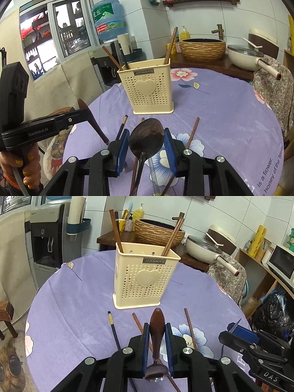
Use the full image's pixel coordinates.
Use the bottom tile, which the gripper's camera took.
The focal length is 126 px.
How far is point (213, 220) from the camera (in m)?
0.983
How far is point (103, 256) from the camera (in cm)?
48.6
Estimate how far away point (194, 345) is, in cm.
28.5
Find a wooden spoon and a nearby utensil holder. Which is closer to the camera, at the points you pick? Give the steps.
Wooden spoon: pixel (157, 325), depth ≈ 12.0 cm
Nearby utensil holder: pixel (145, 276), depth ≈ 27.6 cm
Depths: 12.0 < 27.6
Closer: wooden spoon
